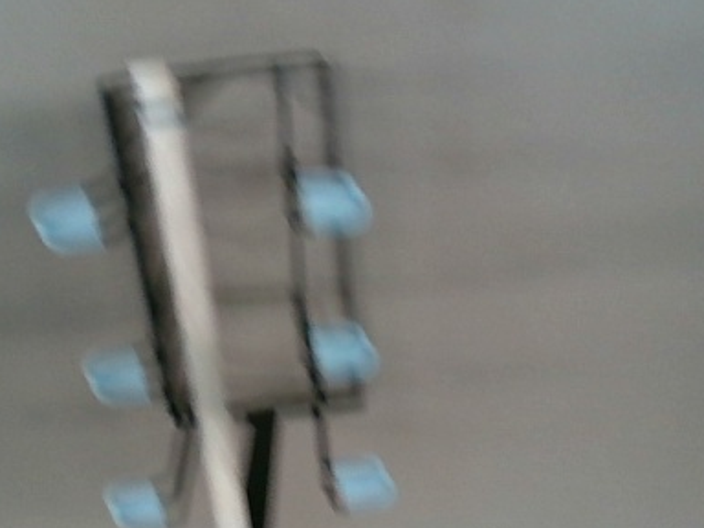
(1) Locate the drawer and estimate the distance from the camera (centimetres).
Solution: I can't tell, because I don't see any drawer.
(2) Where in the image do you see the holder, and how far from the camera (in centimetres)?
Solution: 303,297, 45.4 cm
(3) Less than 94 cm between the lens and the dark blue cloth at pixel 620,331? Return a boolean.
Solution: I can't tell, because I don't see any dark blue cloth.
